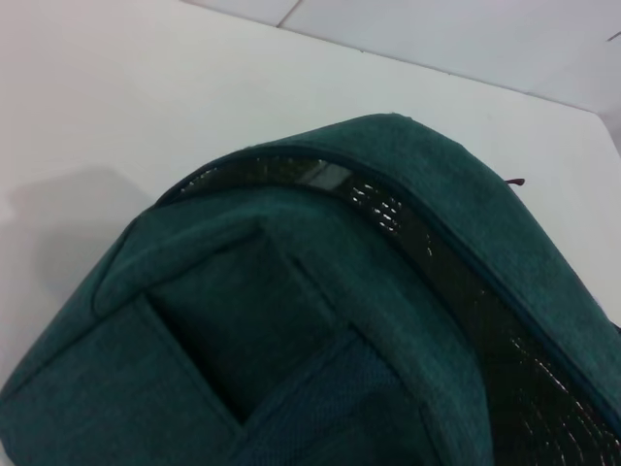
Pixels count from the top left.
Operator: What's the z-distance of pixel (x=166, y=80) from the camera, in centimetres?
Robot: 36.8
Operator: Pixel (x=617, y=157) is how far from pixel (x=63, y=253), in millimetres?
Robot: 803
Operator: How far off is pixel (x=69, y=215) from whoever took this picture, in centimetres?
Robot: 29.3
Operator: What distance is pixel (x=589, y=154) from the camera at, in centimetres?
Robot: 78.0
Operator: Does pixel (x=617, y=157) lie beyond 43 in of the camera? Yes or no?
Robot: no
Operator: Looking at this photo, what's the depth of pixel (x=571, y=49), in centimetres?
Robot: 62.3
